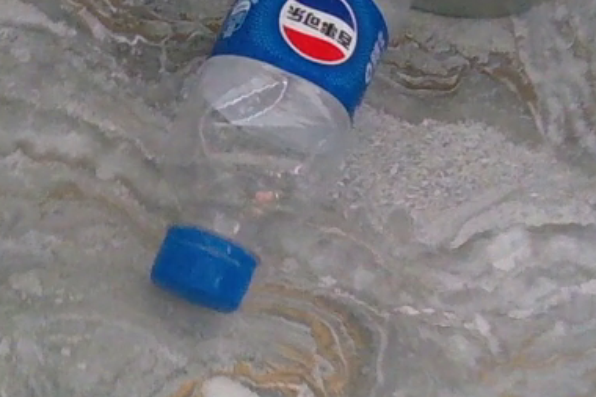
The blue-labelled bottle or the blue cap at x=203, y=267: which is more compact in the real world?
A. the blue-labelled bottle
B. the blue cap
B.
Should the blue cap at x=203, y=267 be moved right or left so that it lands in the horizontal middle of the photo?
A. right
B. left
A.
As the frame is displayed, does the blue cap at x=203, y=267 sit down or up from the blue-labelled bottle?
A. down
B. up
A.
